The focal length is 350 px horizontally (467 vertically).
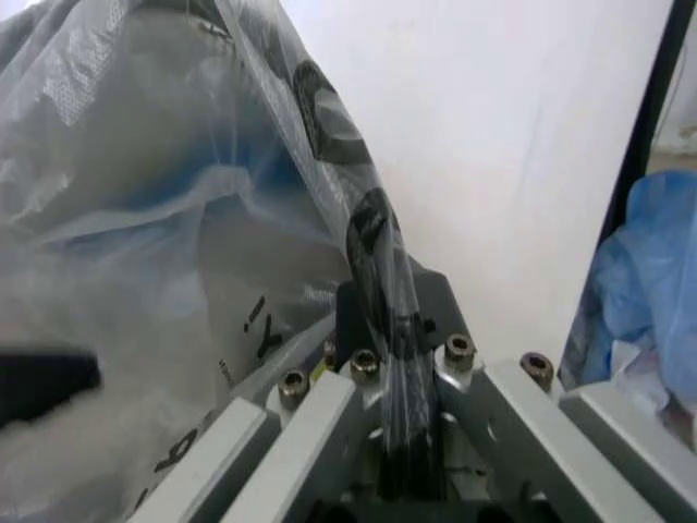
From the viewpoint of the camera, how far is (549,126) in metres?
0.39

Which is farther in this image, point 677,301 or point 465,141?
point 677,301

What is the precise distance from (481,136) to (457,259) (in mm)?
112

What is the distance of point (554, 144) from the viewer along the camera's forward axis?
0.40m

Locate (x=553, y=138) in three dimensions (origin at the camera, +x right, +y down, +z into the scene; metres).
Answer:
(0.234, -0.102, 0.393)

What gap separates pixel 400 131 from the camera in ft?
1.23

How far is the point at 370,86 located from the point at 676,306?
20.32 inches

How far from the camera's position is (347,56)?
345 mm

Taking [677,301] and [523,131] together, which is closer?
[523,131]

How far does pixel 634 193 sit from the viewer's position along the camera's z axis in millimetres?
653

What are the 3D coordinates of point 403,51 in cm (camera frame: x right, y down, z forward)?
(5.8, -15.4, 34.8)

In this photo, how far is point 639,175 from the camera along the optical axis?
0.67 m

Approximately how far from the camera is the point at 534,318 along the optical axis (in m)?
0.48

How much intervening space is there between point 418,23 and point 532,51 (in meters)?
0.12

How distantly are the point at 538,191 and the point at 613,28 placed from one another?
0.449 feet

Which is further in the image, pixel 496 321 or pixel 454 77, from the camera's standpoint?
pixel 496 321

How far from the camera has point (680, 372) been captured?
48.1cm

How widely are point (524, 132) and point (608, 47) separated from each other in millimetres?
100

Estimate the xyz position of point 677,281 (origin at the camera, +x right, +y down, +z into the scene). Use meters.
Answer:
(0.498, 0.024, 0.522)

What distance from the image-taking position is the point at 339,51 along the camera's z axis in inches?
13.51
